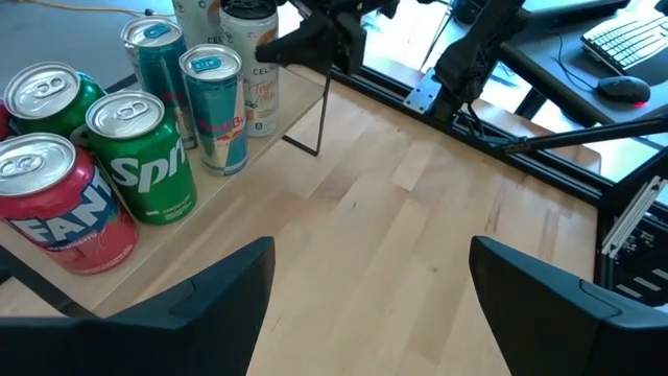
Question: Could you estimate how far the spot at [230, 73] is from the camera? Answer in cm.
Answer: From the viewpoint of this photo, the spot at [230, 73] is 29.2 centimeters away.

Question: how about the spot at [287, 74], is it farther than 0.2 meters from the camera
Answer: yes

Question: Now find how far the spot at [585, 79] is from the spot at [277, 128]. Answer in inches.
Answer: The real-world distance between the spot at [277, 128] and the spot at [585, 79] is approximately 30.9 inches.

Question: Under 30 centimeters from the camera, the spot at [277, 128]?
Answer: no

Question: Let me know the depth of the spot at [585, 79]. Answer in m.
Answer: Along the camera's viewing axis, the spot at [585, 79] is 0.803 meters out.

